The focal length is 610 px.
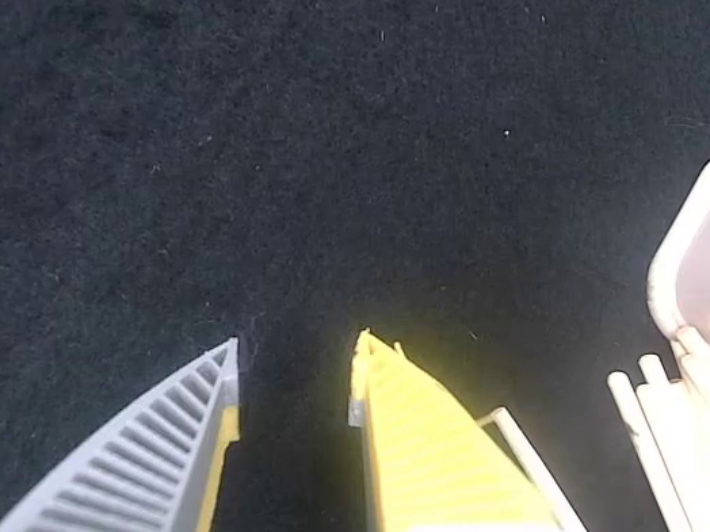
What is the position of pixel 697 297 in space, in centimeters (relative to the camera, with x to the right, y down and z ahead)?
(9.7, 0.9, 18.4)

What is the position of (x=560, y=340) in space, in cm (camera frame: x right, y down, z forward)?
(5.8, 2.1, 18.1)

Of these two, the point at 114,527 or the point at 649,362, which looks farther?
the point at 649,362

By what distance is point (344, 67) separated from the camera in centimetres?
16.9

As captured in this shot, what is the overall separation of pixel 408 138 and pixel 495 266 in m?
0.043

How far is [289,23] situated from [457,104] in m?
0.052

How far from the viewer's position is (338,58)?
16.8 centimetres

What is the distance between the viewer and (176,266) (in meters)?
0.147

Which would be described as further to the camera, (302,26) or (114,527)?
(302,26)

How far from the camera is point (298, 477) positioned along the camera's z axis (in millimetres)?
150

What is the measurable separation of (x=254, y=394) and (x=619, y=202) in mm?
125

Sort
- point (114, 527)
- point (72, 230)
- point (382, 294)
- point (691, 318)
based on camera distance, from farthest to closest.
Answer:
point (691, 318) > point (382, 294) > point (72, 230) > point (114, 527)

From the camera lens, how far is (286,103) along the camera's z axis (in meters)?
0.162

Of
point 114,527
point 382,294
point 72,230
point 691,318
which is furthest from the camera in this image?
point 691,318

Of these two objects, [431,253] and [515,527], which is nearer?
[515,527]

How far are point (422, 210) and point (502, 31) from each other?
0.062 meters

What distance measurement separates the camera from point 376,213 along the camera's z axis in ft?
0.546

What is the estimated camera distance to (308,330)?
6.13 inches

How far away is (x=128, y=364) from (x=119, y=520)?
69 millimetres

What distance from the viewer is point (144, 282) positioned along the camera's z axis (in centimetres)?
14.4

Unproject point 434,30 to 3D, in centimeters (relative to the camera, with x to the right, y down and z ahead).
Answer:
(2.3, -6.8, 18.0)

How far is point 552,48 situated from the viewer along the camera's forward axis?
19.3 centimetres
